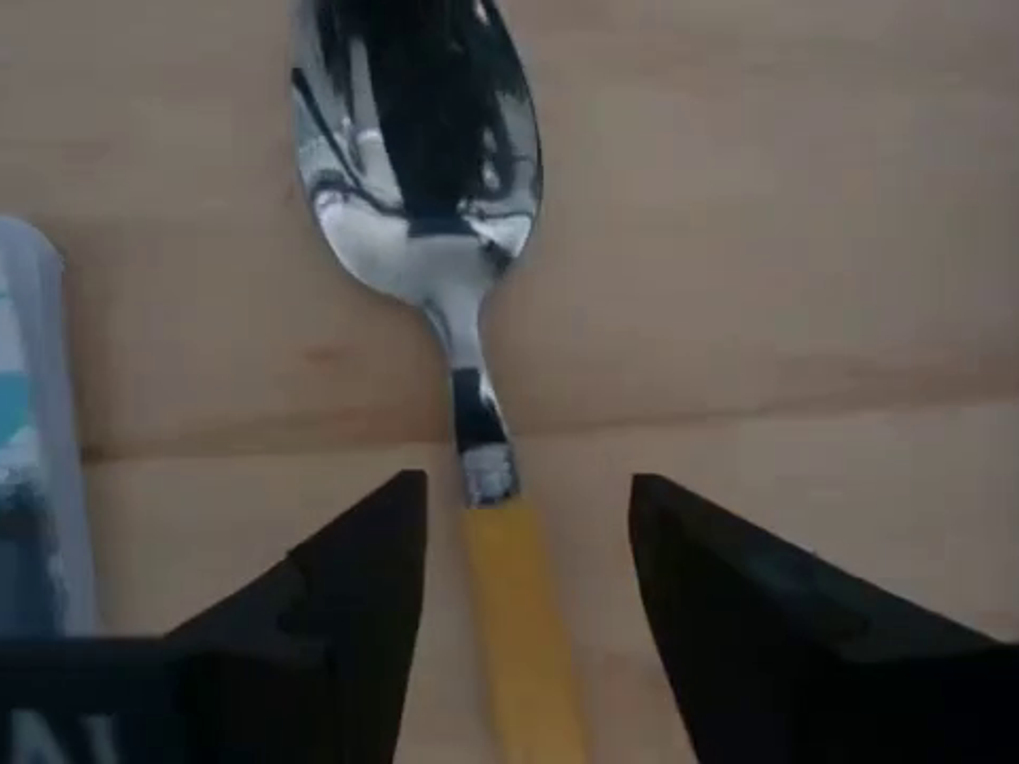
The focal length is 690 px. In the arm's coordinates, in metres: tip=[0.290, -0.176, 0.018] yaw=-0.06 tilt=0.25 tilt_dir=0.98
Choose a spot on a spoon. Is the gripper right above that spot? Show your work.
Spoon: pixel (421, 151)
Going straight down, the gripper lands at: (512, 472)
Error right in the picture ≈ -0.017 m
Error up in the picture ≈ 0.058 m
Picture right, in the arm's axes = (cos(yaw), sin(yaw)) = (cos(-0.06), sin(-0.06)) = (0.998, -0.060)
Picture up, in the arm's axes = (-sin(yaw), cos(yaw)) = (0.060, 0.998)
Move = error right · picture right + error up · picture up = -0.017 · (0.998, -0.060) + 0.058 · (0.060, 0.998) = (-0.013, 0.059) m
Target = tip + move = (0.290, -0.176) + (-0.013, 0.059) = (0.277, -0.117) m
Distance to move = √((-0.013)² + 0.059²) = 0.060 m
Lined up (within 0.02 m)? 0.060 ≥ 0.02, so no
